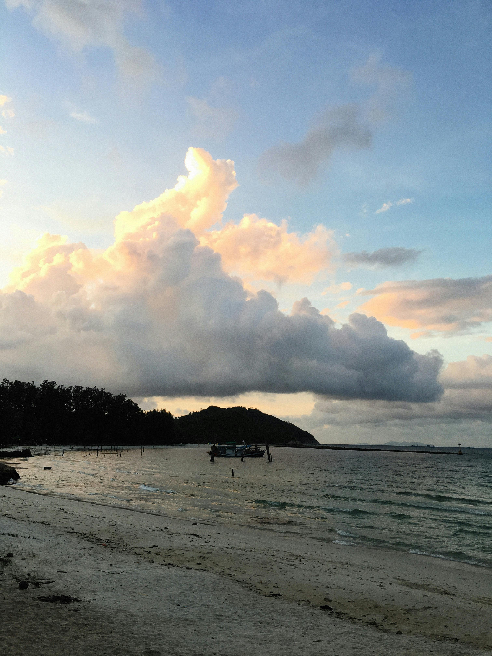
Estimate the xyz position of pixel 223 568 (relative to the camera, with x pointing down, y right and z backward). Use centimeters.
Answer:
(734, -68, -1202)

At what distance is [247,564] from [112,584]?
5.29 m

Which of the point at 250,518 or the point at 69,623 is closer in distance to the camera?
the point at 69,623

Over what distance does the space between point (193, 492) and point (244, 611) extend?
99.4 ft

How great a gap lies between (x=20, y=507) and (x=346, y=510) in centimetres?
2206

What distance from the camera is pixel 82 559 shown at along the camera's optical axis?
10.9 m

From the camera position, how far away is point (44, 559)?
34.2ft

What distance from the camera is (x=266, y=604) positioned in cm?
898

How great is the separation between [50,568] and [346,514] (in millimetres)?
23973

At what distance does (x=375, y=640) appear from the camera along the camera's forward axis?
24.7ft

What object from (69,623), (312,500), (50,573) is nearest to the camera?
(69,623)

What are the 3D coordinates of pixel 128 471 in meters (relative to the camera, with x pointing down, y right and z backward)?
(21.29, -17.46, -58.34)

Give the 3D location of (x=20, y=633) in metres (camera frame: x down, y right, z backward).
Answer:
(4.44, -3.29, -5.73)

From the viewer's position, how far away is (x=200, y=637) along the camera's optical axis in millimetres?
6559

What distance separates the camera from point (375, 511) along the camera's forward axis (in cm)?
3055

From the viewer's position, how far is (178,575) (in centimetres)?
1044

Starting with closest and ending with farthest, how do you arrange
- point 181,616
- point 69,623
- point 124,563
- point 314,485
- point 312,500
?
point 69,623 → point 181,616 → point 124,563 → point 312,500 → point 314,485

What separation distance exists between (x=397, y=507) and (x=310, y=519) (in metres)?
10.6

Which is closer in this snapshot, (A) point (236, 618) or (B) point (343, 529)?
(A) point (236, 618)

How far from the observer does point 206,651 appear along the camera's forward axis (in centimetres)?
607

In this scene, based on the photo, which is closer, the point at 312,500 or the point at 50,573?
the point at 50,573

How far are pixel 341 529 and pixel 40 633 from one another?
21.5 m

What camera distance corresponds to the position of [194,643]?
6.33 meters
